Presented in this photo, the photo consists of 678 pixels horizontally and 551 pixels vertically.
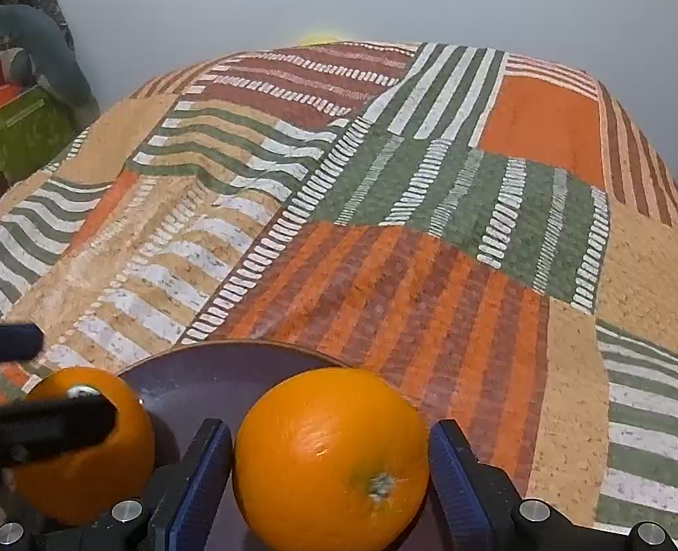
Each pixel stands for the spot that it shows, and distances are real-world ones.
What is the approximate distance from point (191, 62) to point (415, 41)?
67.0 centimetres

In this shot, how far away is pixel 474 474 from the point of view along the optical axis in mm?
85

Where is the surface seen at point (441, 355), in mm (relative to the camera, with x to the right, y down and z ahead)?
(50, 38, 196)

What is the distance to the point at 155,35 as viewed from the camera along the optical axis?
42.55 inches

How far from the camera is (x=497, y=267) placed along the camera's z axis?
243 millimetres

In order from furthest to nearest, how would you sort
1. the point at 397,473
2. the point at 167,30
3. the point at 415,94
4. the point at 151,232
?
the point at 167,30
the point at 415,94
the point at 151,232
the point at 397,473

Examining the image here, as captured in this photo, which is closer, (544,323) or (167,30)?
(544,323)

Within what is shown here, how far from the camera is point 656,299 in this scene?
0.763ft

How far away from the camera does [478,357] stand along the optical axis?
0.634ft

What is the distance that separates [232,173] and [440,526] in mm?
296

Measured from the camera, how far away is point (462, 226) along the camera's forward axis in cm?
24.9

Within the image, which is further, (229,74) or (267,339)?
(229,74)

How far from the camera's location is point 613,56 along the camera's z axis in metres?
0.846

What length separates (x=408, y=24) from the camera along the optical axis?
0.963 m

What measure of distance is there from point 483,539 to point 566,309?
0.653ft

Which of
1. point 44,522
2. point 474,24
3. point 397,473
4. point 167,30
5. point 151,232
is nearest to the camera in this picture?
point 397,473

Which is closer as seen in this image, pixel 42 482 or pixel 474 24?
pixel 42 482

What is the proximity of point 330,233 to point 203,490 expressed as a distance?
0.201 meters

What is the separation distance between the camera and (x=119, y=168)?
1.143 feet

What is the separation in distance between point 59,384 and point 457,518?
14.8 centimetres

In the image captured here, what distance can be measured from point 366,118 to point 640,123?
1087 mm

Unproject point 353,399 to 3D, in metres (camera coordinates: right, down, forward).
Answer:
(0.004, 0.034, 0.111)

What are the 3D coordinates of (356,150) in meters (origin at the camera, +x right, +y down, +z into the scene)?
(0.014, -0.100, 0.326)
